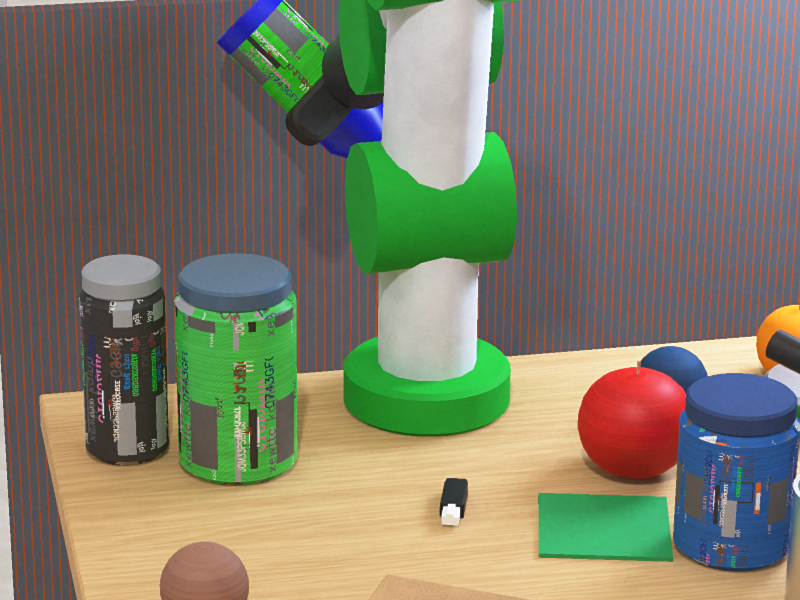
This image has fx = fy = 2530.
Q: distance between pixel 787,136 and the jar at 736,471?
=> 2.5 feet
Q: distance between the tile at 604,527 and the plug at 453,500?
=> 0.3 feet
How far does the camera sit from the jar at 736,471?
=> 5.4 feet
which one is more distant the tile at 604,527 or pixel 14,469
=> pixel 14,469
